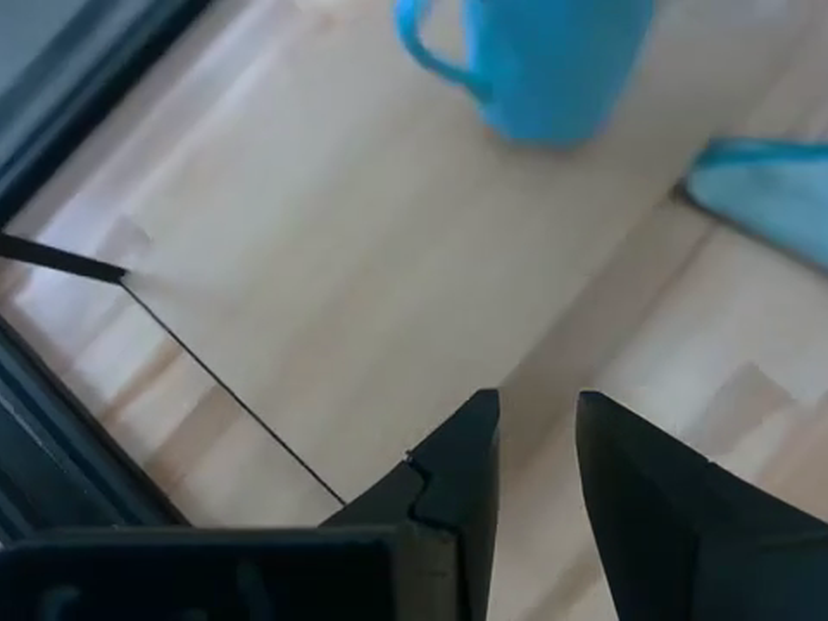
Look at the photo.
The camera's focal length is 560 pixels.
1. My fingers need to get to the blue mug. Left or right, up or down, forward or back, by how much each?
right 0.015 meters, up 0.079 meters, forward 0.137 meters
